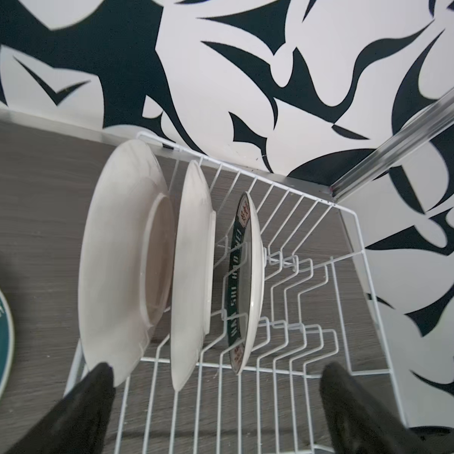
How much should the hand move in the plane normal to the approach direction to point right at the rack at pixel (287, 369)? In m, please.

0.084 m right / 0.235 m down

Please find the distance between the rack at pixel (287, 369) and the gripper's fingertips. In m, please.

0.305 m

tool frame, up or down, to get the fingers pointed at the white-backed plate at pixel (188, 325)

down

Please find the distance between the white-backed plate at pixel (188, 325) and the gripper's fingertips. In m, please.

0.093 m

